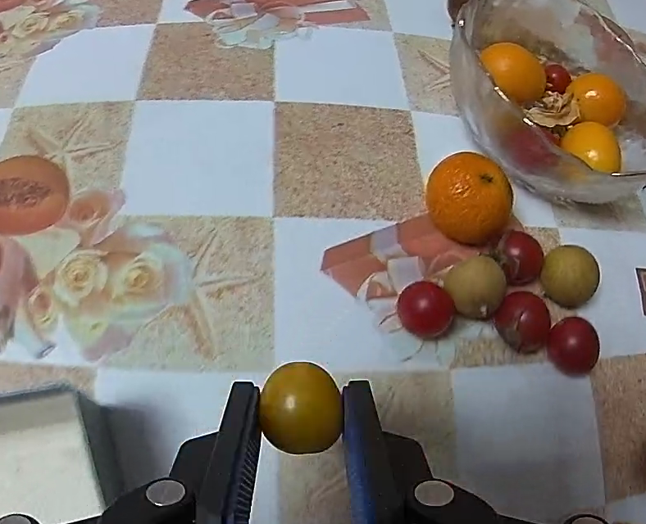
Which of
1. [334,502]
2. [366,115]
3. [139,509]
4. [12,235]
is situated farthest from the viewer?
[366,115]

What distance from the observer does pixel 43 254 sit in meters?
0.184

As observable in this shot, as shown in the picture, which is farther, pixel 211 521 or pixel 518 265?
pixel 518 265

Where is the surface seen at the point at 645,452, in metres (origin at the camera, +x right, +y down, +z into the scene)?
(0.144, 0.083, 0.179)

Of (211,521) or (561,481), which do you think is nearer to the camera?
(211,521)

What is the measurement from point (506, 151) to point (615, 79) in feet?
0.362

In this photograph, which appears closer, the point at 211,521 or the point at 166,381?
the point at 211,521

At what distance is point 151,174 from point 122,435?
0.357 feet

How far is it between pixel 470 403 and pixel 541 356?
0.039 metres

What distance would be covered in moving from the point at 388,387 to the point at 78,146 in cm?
17.0

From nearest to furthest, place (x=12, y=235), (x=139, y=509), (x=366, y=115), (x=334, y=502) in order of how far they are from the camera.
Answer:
(x=139, y=509) → (x=334, y=502) → (x=12, y=235) → (x=366, y=115)

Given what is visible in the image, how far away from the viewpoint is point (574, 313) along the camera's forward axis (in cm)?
20.3

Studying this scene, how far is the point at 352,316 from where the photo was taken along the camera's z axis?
0.190m

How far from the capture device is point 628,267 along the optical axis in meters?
0.219

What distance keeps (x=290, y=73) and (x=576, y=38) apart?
0.549ft

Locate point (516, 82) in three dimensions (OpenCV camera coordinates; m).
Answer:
(0.095, -0.087, 0.223)

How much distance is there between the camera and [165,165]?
0.684 ft

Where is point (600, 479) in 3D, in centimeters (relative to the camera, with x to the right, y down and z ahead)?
(11.6, 8.9, 17.2)

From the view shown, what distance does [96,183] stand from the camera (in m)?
0.200

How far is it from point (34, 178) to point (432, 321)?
17.9cm

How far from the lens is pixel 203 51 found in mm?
240

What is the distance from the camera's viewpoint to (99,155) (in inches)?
8.14

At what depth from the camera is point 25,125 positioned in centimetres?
20.8
